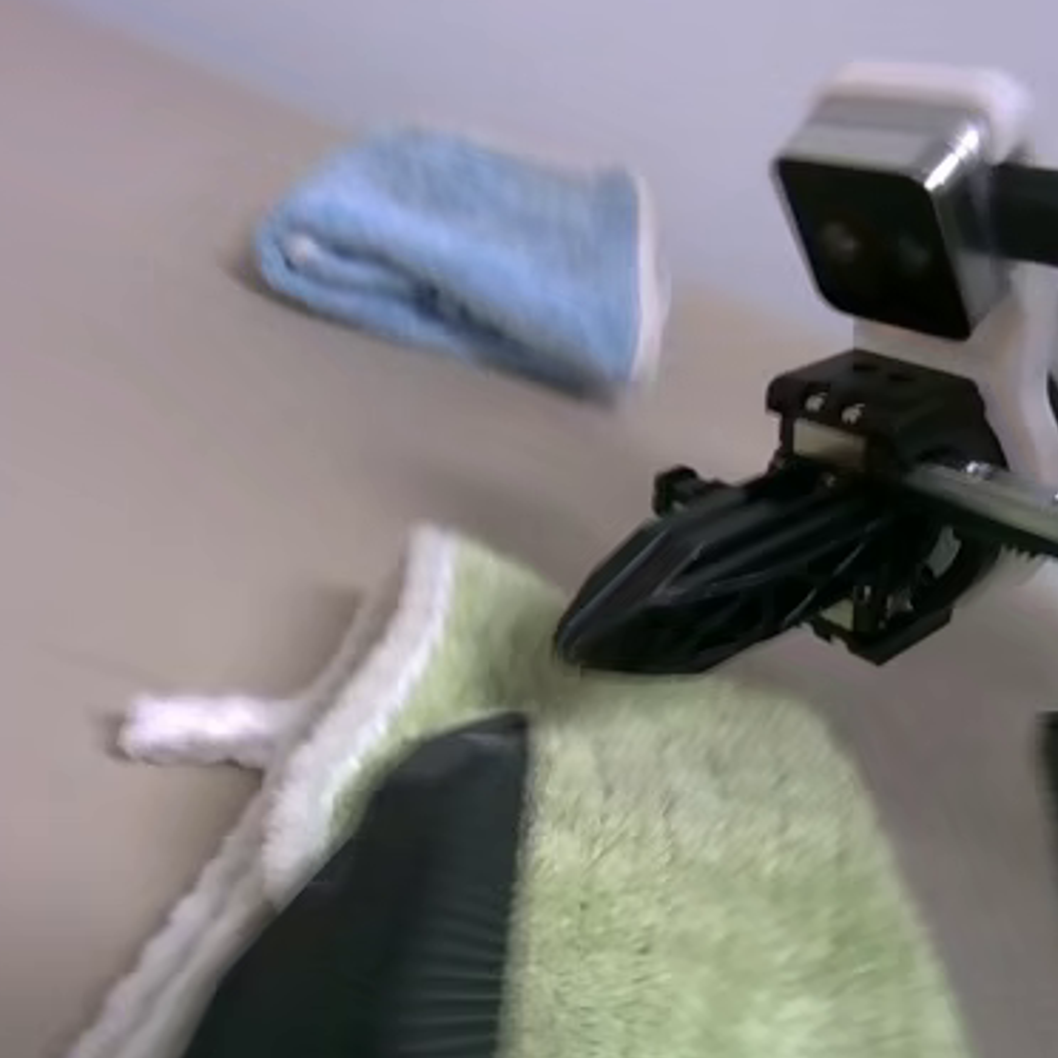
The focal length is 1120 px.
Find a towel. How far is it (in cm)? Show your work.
Pixel: (447, 243)
Opposite edges: (269, 213), (665, 294)
Apparent size = √((665 - 269)² + (294 - 213)²) = 404 px
Actual size ≈ 14.6 cm
Depth = focal length · actual size / apparent size = 1120 · 14.6 / 404 = 40.5 cm
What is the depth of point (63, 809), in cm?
18.2
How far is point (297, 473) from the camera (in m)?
0.30
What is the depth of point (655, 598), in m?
0.20
